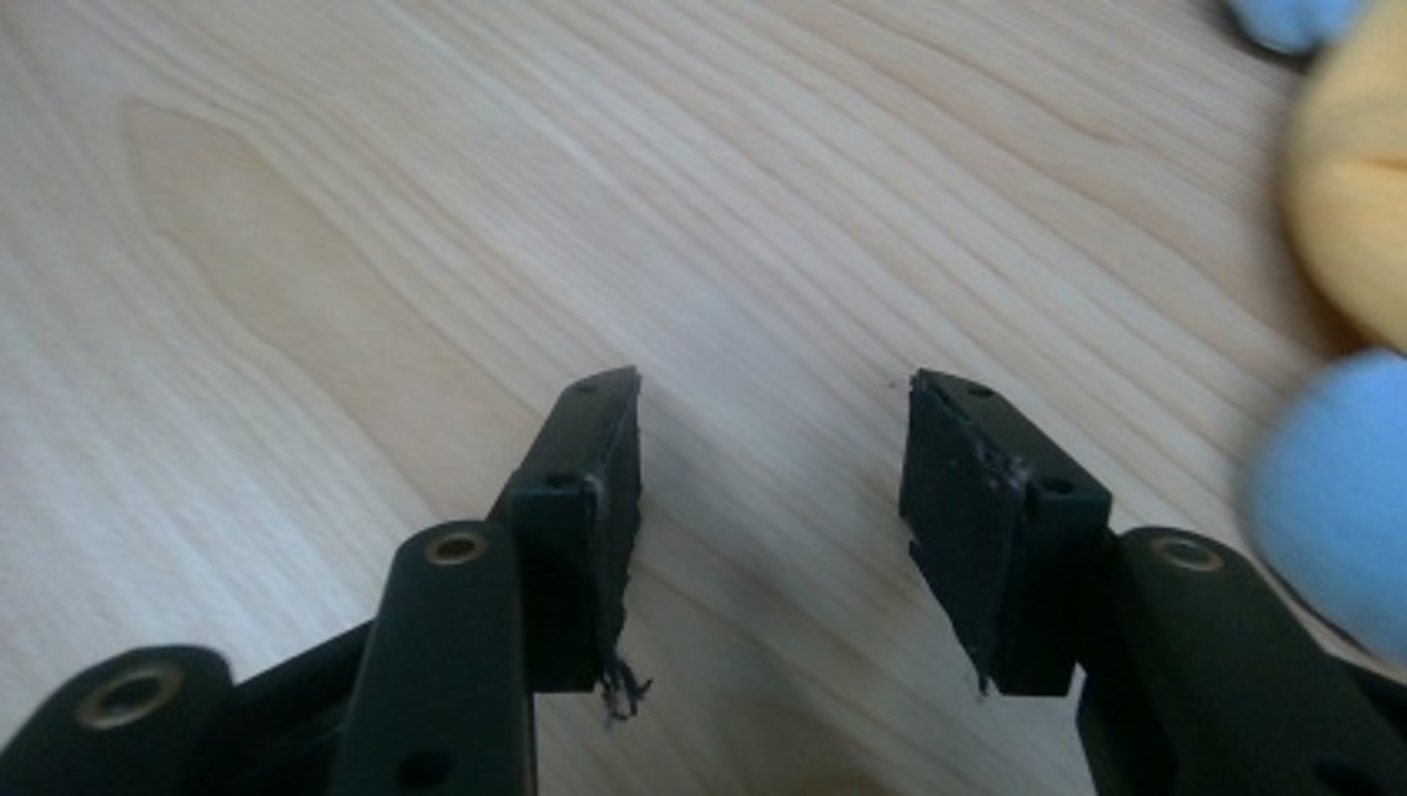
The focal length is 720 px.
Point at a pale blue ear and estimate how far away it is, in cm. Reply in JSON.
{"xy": [1332, 469], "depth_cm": 10.1}
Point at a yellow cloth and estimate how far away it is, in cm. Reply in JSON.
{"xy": [1345, 174], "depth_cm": 12.0}
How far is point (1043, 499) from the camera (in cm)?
6.7
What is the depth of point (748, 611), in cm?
10.5
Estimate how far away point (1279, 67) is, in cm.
15.6
